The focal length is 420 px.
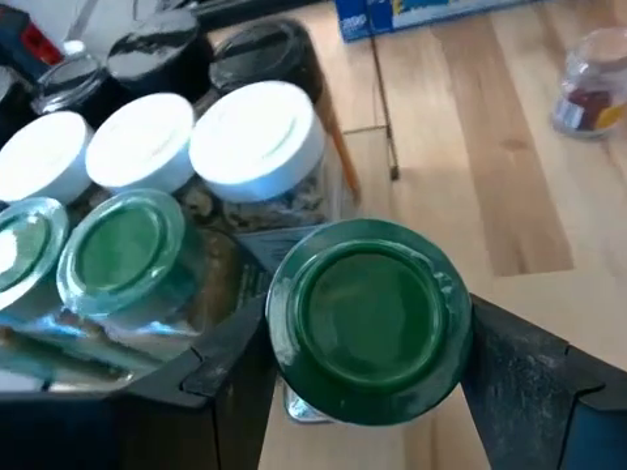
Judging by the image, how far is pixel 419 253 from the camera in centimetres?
9.0

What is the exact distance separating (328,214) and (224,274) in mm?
44

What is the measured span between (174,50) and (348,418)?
16.0 centimetres

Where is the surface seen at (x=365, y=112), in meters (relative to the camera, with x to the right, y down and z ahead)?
(0.042, -0.099, 0.344)

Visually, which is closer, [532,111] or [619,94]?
[619,94]

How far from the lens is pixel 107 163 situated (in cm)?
15.5

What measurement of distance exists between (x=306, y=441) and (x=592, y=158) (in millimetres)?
243

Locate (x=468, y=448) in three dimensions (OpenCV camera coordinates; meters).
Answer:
(0.077, 0.107, 0.206)

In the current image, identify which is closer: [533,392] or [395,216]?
[533,392]

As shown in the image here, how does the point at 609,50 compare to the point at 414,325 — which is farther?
the point at 609,50

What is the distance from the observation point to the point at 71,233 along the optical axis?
0.150 metres

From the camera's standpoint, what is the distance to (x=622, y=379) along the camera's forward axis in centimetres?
6.0

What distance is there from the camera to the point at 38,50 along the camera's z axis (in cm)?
182.4

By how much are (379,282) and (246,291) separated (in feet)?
0.303

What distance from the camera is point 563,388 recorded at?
0.059 metres

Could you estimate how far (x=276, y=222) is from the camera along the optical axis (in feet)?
0.495

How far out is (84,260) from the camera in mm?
136

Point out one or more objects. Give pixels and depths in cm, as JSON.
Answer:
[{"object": "green-lidded spice jar", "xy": [369, 320], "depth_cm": 8.4}]
